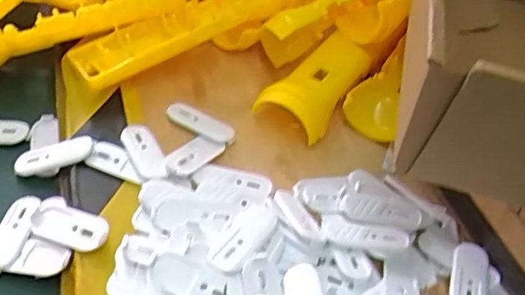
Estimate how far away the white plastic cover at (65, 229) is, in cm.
30.1
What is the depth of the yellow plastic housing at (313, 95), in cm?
39.1
